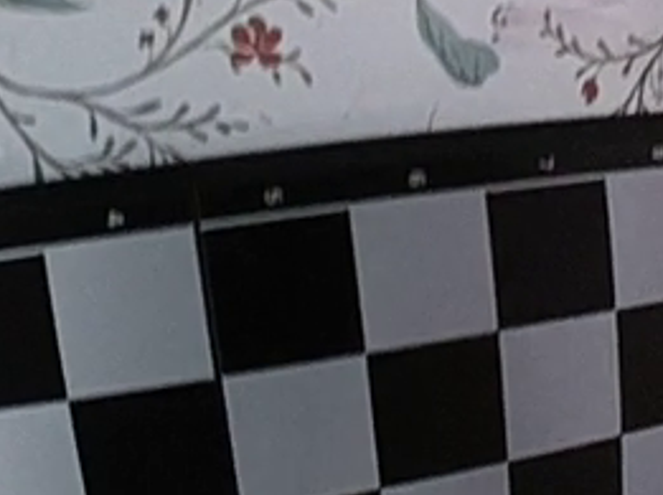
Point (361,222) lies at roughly 186 millimeters from the camera.
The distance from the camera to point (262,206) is 181 millimeters.
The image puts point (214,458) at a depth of 181 millimeters.
